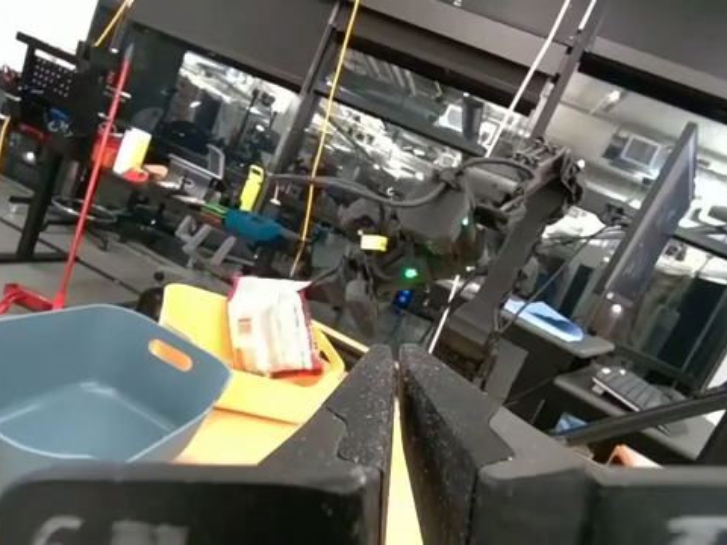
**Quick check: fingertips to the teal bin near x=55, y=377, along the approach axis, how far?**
Still 269 mm.

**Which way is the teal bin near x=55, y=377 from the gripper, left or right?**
Left for the teal bin near x=55, y=377.

